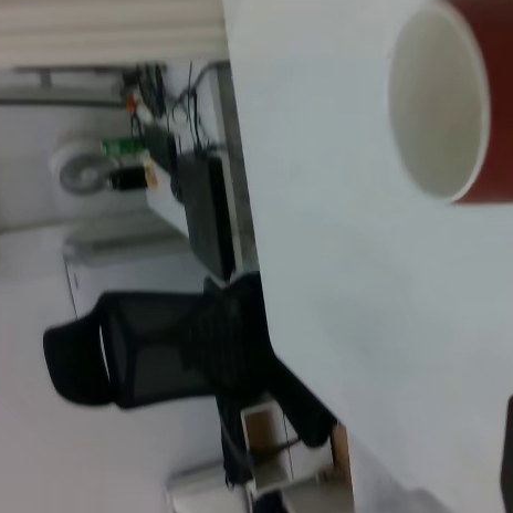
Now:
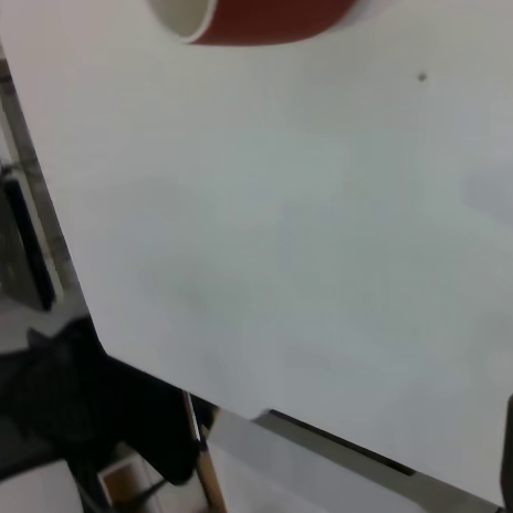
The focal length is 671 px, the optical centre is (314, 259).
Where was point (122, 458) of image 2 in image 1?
[264, 402]
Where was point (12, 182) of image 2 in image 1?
[216, 160]
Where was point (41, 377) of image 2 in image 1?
[209, 320]
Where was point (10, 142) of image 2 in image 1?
[220, 124]
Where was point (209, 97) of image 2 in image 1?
hidden
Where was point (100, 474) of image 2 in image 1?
[242, 412]
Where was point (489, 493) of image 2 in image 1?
out of view
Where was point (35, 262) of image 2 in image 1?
[223, 235]
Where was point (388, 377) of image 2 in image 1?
out of view
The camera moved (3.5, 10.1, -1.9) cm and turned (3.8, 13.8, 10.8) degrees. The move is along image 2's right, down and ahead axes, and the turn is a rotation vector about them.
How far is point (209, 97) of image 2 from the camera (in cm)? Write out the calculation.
In image 1: hidden, so can't triangulate
Estimated depth ≈ 48.7 cm
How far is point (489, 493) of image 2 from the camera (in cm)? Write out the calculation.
In image 1: out of view, so can't triangulate
Estimated depth ≈ 38.4 cm
